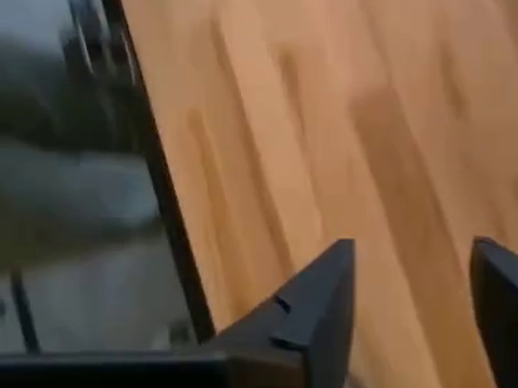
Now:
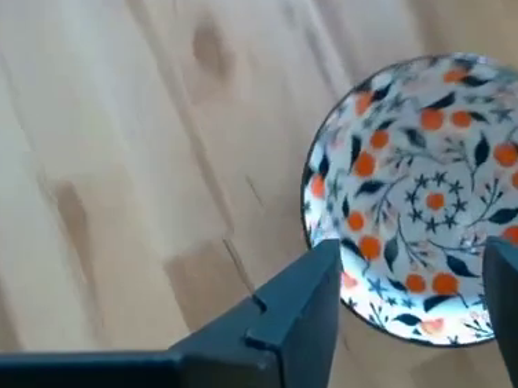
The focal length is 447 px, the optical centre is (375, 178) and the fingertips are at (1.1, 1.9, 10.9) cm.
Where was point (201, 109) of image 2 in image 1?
out of view
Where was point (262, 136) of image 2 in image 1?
[417, 16]
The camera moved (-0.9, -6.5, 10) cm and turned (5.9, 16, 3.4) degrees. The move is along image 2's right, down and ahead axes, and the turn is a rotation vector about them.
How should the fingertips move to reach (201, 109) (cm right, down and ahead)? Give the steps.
Match in image 1: out of view, so can't triangulate
Estimated depth ≈ 24.7 cm
Right of the camera = (x - centre x) * depth / focal length = (201 - 375) * 24.7 / 447 = -9.6 cm
Down from the camera = (y - centre y) * depth / focal length = (109 - 178) * 24.7 / 447 = -3.8 cm
From the fingertips = (right, down, depth) - fingertips = (-9.6, -3.8, 24.7) - (1.1, 1.9, 10.9) = (-10.7, -5.7, 13.8) cm
Between the fingers? no
